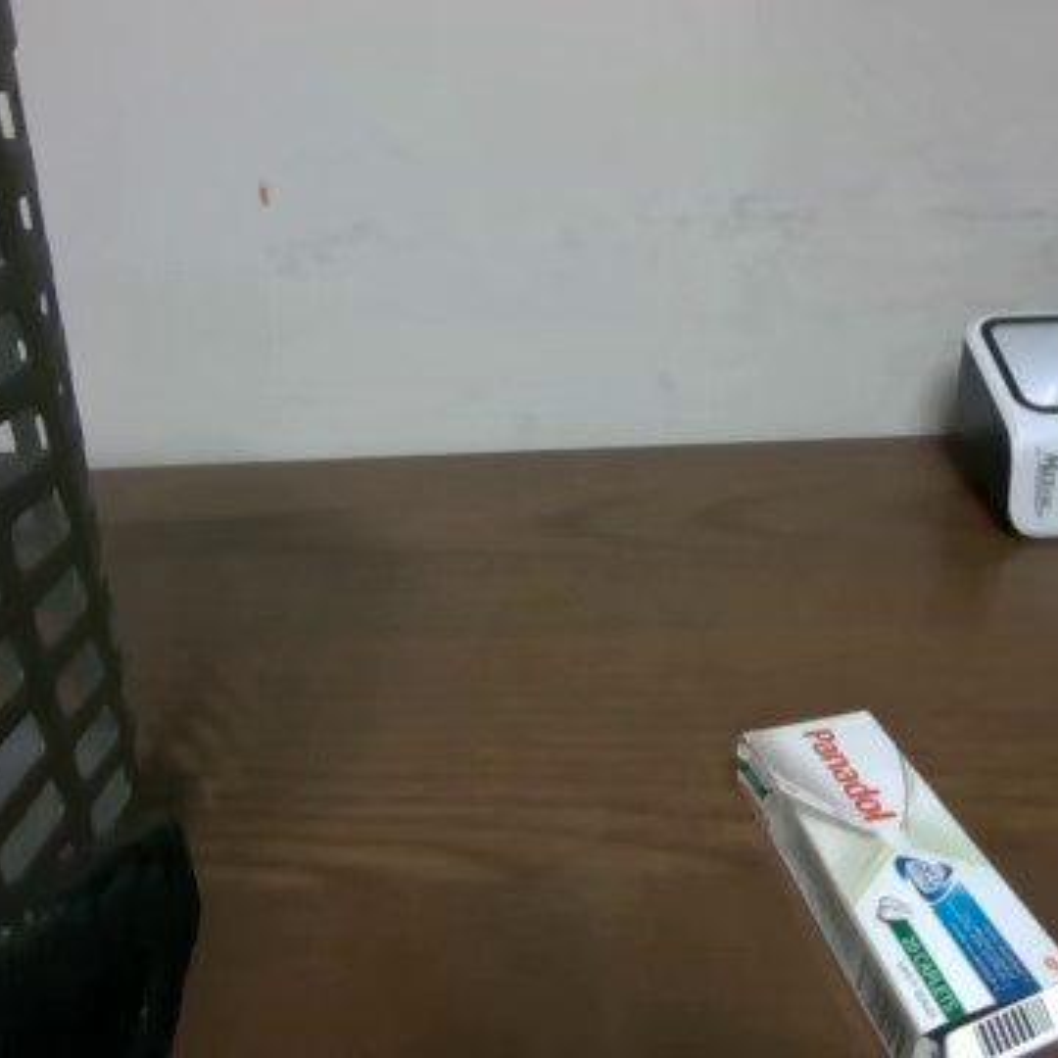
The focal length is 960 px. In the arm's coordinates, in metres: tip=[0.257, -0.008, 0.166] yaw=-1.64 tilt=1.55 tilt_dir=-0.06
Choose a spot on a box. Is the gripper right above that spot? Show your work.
Box: at (906, 880)
Spot straight below the gripper: below the image
Offset right in the image ≈ 0.075 m
Offset up in the image ≈ 0.133 m
Image right, in the arm's axes = (cos(yaw), sin(yaw)) = (cos(-1.64), sin(-1.64)) = (-0.069, -0.998)
Image up, in the arm's axes = (-sin(yaw), cos(yaw)) = (0.998, -0.069)
Move = offset right × image right + offset up × image up = 0.075 × (-0.069, -0.998) + 0.133 × (0.998, -0.069) = (0.128, -0.084) m
Target = tip + move = (0.257, -0.008) + (0.128, -0.084) = (0.385, -0.092) m
Length of the move = √(0.128² + (-0.084)²) = 0.153 m
Lined up (within 0.02 m)? 0.153 ≥ 0.02, so no
